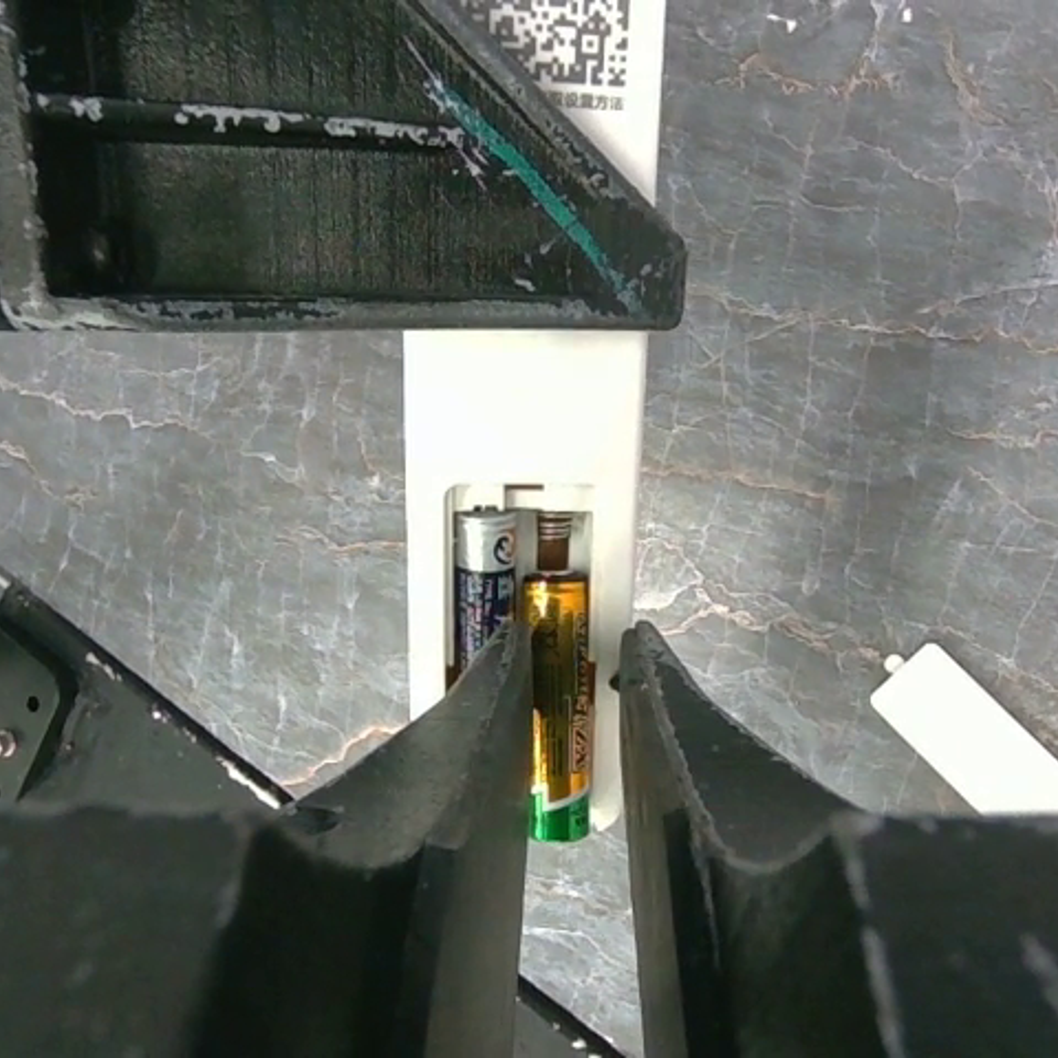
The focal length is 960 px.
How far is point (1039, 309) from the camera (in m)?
0.246
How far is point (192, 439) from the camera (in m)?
0.338
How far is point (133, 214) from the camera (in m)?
0.111
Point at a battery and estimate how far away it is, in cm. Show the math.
Pixel: (554, 596)
Edge pixels: (551, 516), (567, 840)
Size in pixels = √((567 - 551)² + (840 - 516)²) = 324 px
Actual size ≈ 5.3 cm
Distance from the camera = focal length · actual size / size in pixels = 960 · 5.3 / 324 = 15.7 cm
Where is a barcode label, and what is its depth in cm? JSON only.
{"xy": [580, 54], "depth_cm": 12.4}
